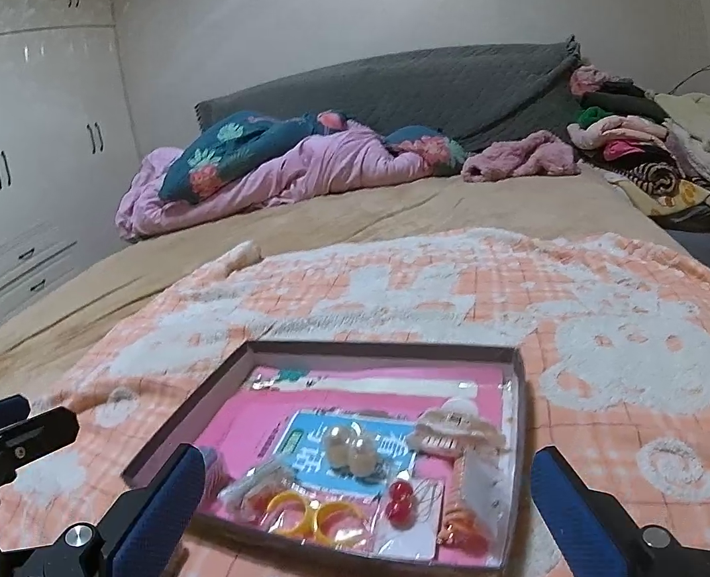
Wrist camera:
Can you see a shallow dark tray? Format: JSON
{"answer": true}
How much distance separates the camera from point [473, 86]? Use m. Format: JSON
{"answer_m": 1.798}
